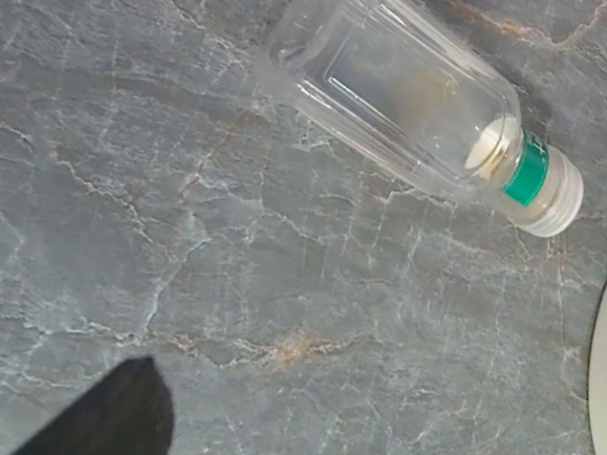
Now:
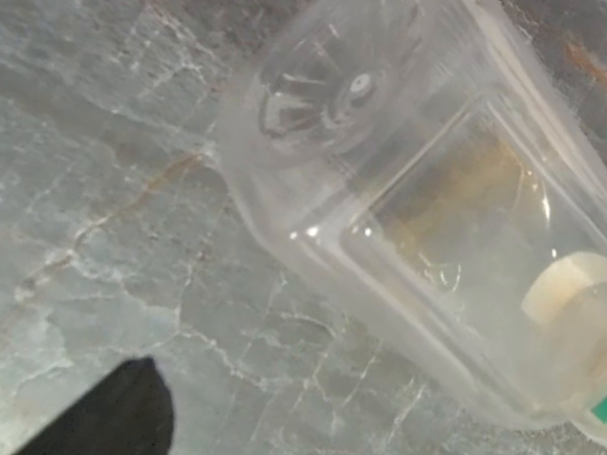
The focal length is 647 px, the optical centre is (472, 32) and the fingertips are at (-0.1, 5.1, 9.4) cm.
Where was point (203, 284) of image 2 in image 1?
[271, 183]
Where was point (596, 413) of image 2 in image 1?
[511, 195]
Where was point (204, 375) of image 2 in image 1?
[284, 238]
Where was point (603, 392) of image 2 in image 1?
[507, 179]
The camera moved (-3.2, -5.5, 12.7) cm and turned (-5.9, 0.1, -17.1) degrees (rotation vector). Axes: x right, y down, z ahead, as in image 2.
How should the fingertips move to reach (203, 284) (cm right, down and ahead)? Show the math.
In image 1: (271, 183)
Lens distortion: small
With the camera's turn undone = (271, 183) rotated by (5.9, -0.1, 17.1) degrees = (247, 51)
Shift in y = 51 - 284 = -233 px
Pixels from centre = 51 - 32 = 19 px
Depth = (focal length * move down - pixels from centre * move ahead) / shift = (647 * (-5.5) - 19 * 12.7) / (-233) = (-3558.5 - 241.3) / (-233) = -3799.8 / (-233) = 16.3 cm
Right of the camera: about -6.8 cm
Down from the camera: about 6.0 cm
Offset = (right, down, depth) - fingertips = (-6.8, 6.0, 16.3) - (-0.1, 5.1, 9.4) = (-6.7, 0.9, 6.9) cm
Between the fingers? no
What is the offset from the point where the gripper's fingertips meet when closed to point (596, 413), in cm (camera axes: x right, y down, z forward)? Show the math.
In image 1: (511, 195)
Lens distortion: small
With the camera's turn undone = (511, 195) rotated by (5.9, -0.1, 17.1) degrees = (470, 131)
Shift in y = 131 - 413 = -282 px
Pixels from centre = 131 - 32 = 99 px
Depth = (focal length * move down - pixels from centre * move ahead) / shift = (647 * (-5.5) - 99 * 12.7) / (-282) = (-3558.5 - 1257.3) / (-282) = -4815.8 / (-282) = 17.1 cm
Right of the camera: about 3.3 cm
Down from the camera: about 9.4 cm
Offset = (right, down, depth) - fingertips = (3.3, 9.4, 17.1) - (-0.1, 5.1, 9.4) = (3.4, 4.3, 7.7) cm
Between the fingers? no
